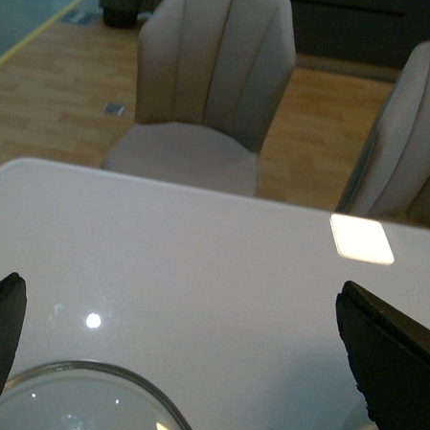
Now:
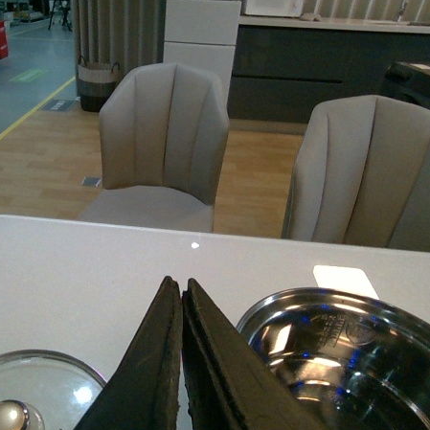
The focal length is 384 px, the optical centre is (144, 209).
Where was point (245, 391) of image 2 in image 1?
on the gripper
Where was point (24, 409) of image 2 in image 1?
out of view
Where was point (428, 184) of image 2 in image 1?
out of view
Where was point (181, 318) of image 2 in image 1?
on the gripper
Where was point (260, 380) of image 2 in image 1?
on the gripper
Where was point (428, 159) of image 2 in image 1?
out of view
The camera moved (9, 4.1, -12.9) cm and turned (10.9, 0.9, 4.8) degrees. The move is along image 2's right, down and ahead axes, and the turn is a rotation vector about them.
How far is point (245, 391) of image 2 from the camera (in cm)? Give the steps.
In image 1: it moves with the camera, so can't triangulate
Estimated depth ~ 6.3 cm
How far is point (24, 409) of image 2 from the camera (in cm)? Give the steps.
In image 1: out of view, so can't triangulate
Estimated depth ~ 34.1 cm
